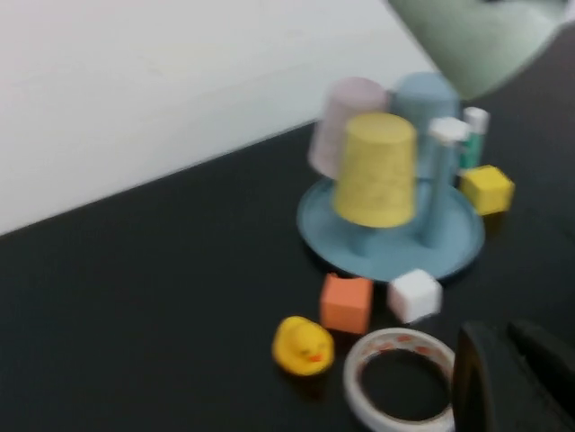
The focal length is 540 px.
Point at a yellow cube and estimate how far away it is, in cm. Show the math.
Position in the image: (486, 186)
Edges: (473, 169), (505, 210)
Size in the image = √((505 − 473)² + (210 − 169)²) = 52 px
Physical size ≈ 5.7 cm
Depth = focal length × physical size / size in the image = 540 × 5.7 / 52 = 59.2 cm
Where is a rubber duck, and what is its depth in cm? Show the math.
Position in the image: (302, 348)
Edges: (275, 335), (332, 361)
Size in the image = √((332 − 275)² + (361 − 335)²) = 63 px
Physical size ≈ 5.0 cm
Depth = focal length × physical size / size in the image = 540 × 5.0 / 63 = 42.9 cm
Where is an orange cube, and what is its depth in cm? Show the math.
Position in the image: (346, 297)
Edges: (341, 330), (349, 279)
Size in the image = √((349 − 341)² + (330 − 279)²) = 52 px
Physical size ≈ 4.4 cm
Depth = focal length × physical size / size in the image = 540 × 4.4 / 52 = 45.7 cm
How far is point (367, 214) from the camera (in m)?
0.490
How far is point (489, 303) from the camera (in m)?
0.508
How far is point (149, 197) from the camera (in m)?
0.638
